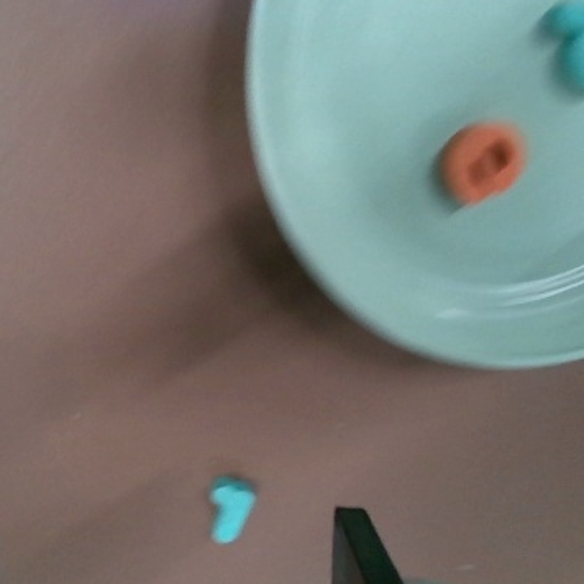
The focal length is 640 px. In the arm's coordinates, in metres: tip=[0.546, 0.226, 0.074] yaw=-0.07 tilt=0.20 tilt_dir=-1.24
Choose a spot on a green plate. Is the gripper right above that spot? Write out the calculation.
Green plate: at (397, 35)
Spot straight below the gripper: (163, 394)
Gap right in the image ≈ 0.078 m
Gap up in the image ≈ 0.125 m
Image right, in the arm's axes = (cos(yaw), sin(yaw)) = (cos(-0.07), sin(-0.07)) = (0.998, -0.070)
Image up, in the arm's axes = (-sin(yaw), cos(yaw)) = (0.070, 0.998)
Move = gap right × image right + gap up × image up = 0.078 × (0.998, -0.070) + 0.125 × (0.070, 0.998) = (0.087, 0.119) m
New position = tip + move = (0.546, 0.226) + (0.087, 0.119) = (0.633, 0.345) m
Distance to move = √(0.087² + 0.119²) = 0.147 m
Lined up (within 0.02 m)? 0.147 ≥ 0.02, so no
